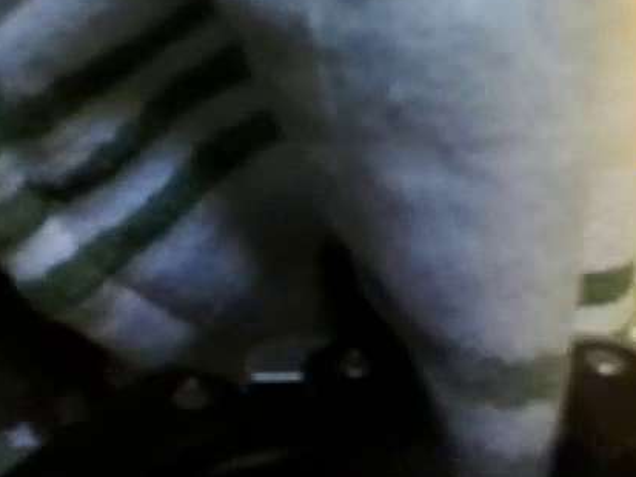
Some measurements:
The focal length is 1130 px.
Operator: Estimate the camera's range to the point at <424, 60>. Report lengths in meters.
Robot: 0.108
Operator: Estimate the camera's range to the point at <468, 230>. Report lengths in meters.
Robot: 0.115
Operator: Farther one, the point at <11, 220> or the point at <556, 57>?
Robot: point at <11, 220>
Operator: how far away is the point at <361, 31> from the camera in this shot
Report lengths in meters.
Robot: 0.109
